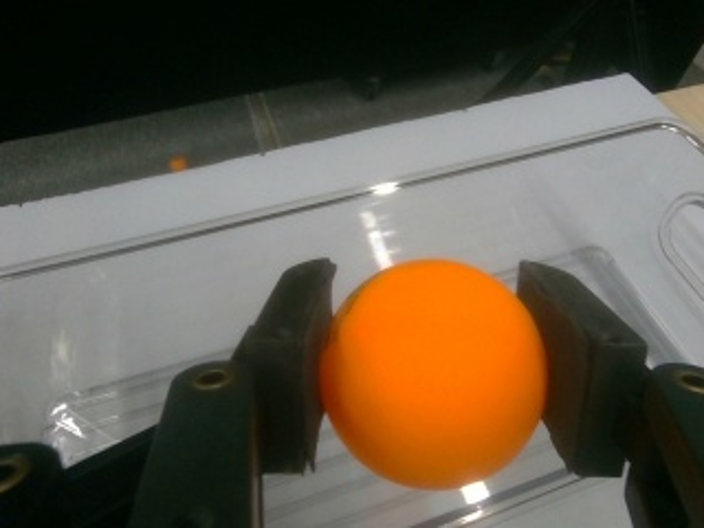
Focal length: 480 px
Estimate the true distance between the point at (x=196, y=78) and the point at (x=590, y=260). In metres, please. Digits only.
1.050
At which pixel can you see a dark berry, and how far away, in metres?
not in frame
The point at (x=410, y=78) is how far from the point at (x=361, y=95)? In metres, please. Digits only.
0.162
